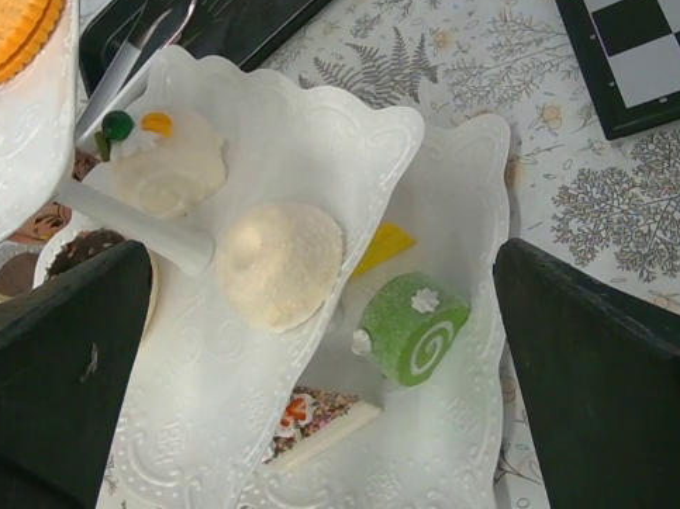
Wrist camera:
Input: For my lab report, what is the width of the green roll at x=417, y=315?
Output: 2 in
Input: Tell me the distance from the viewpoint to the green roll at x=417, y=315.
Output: 13 in
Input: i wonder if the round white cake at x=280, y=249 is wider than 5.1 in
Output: No
